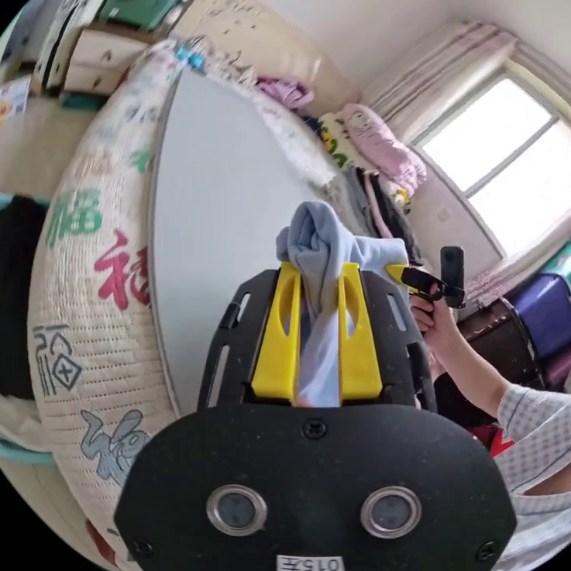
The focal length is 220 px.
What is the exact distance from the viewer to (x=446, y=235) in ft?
5.128

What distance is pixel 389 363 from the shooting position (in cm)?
6.7

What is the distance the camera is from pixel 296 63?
136.3 cm

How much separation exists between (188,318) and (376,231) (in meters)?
0.728

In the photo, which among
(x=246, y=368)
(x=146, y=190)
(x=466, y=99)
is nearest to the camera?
(x=246, y=368)

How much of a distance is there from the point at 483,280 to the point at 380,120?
1601mm

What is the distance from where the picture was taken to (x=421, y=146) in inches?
70.09

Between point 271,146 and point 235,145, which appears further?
point 271,146

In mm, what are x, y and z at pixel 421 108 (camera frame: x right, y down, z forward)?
(1280, -1729, 1380)

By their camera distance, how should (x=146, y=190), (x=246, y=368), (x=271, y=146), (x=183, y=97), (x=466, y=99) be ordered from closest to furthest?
1. (x=246, y=368)
2. (x=146, y=190)
3. (x=183, y=97)
4. (x=271, y=146)
5. (x=466, y=99)

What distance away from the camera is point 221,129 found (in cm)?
59.4

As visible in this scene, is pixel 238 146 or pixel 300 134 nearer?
pixel 238 146

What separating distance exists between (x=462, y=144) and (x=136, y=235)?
106.85 inches

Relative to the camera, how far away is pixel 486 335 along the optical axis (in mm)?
909

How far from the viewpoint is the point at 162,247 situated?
0.297 meters

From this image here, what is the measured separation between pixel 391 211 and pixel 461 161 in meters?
1.801

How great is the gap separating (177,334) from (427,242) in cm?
208.3

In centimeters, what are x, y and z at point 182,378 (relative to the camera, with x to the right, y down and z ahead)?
(-12.2, 10.9, 23.2)

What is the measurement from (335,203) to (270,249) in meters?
0.501

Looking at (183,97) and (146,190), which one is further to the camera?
(183,97)

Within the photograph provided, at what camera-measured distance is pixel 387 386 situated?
6.1cm

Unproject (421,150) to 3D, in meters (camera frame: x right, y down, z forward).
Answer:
(1.461, -1.459, 1.757)

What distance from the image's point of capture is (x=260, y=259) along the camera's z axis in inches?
16.31
